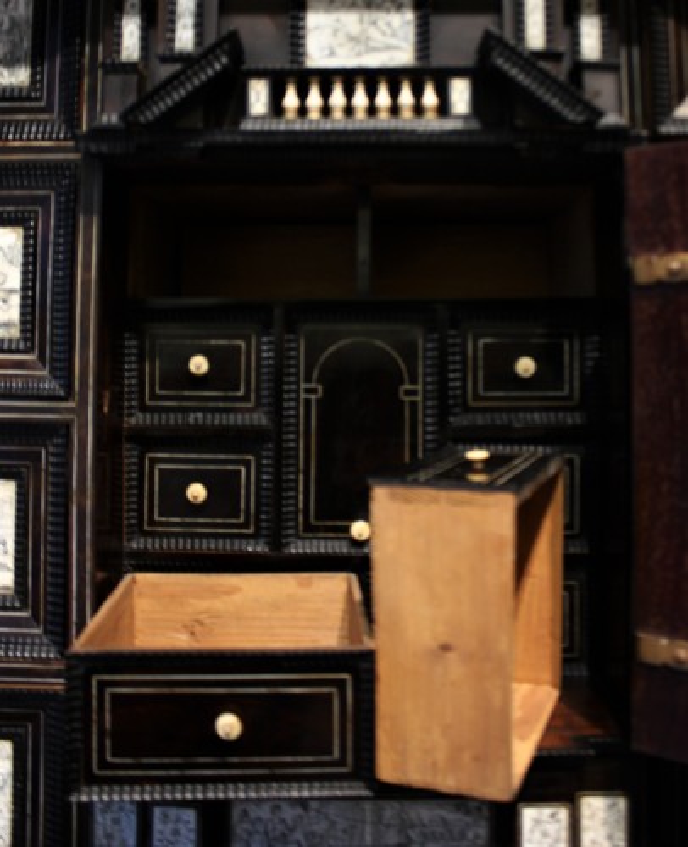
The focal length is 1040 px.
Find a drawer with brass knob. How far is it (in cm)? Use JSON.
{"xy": [224, 685], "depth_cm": 72.9}
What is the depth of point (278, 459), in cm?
88.3
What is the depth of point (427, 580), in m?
0.678
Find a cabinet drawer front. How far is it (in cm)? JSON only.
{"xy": [195, 737], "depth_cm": 72.9}
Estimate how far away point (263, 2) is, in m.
0.852
